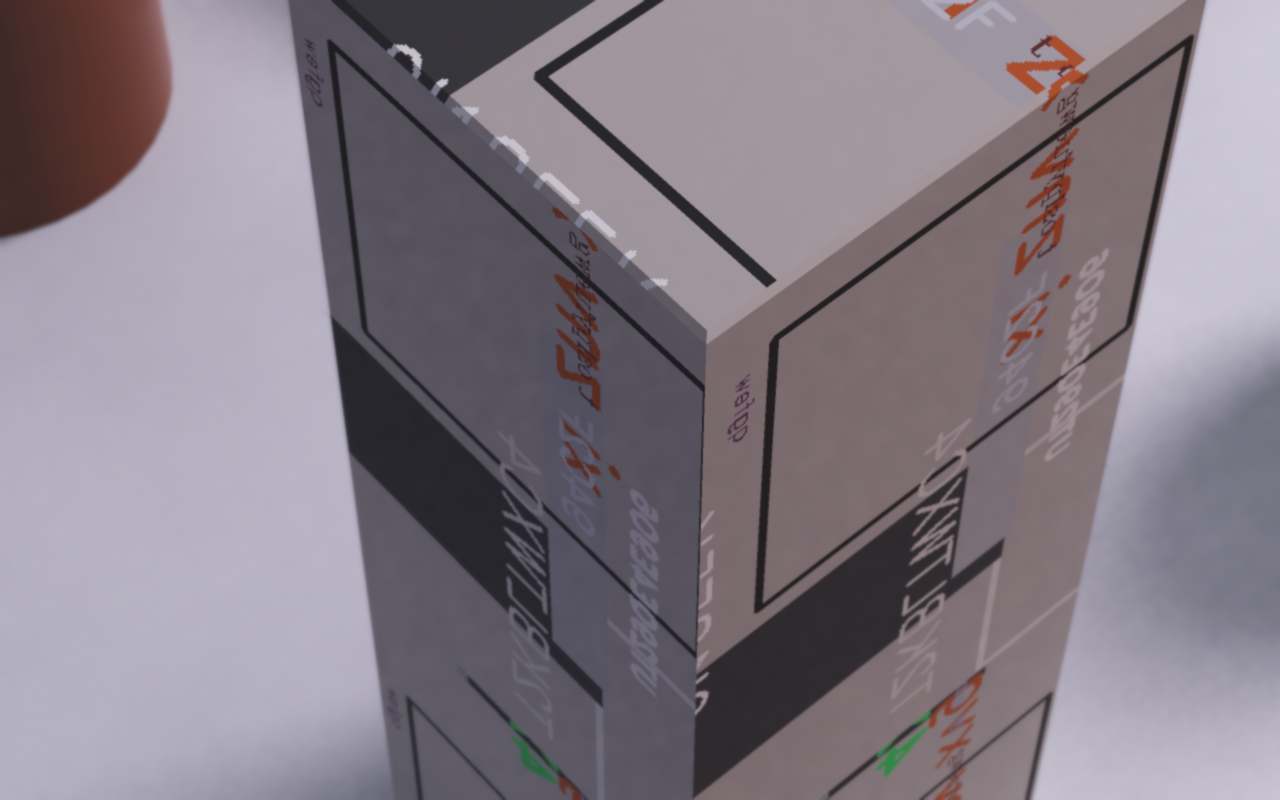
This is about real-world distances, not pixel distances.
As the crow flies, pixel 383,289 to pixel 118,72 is 201 mm.
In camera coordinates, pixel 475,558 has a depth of 403 mm.
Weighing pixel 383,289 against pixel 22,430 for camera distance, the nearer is pixel 383,289.
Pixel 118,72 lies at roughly 561 mm from the camera.
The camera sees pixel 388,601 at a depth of 443 mm.
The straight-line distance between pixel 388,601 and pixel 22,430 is 130 mm.
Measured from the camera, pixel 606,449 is 348 mm away.
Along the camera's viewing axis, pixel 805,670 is 388 mm out.
